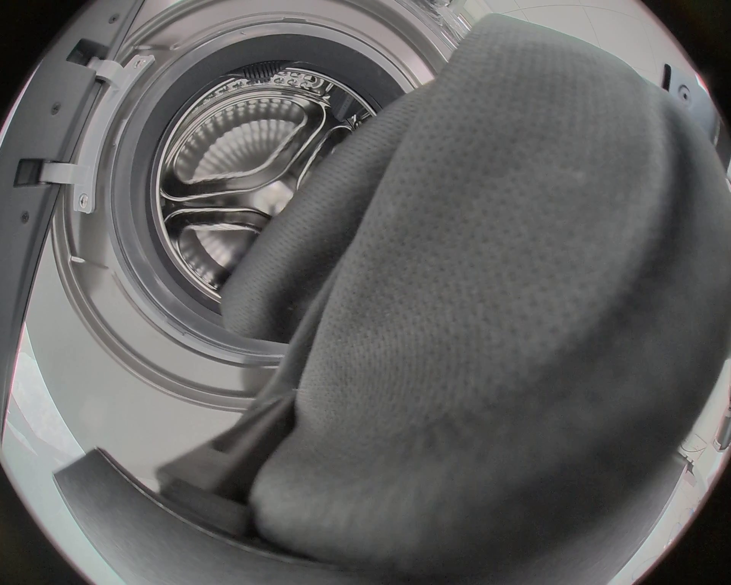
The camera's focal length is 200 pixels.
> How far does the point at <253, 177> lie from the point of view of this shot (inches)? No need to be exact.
It's about 13 inches away.
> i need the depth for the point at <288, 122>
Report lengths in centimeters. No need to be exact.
The camera is 32 centimeters from the point at <288, 122>.
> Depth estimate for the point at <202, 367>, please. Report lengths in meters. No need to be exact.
Roughly 0.15 meters from the viewpoint.
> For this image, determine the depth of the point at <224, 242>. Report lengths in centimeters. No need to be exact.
Somewhere near 35 centimeters.
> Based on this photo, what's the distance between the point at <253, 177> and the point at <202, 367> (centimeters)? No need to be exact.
It comes to 35 centimeters.
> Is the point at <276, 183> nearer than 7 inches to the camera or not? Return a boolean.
False
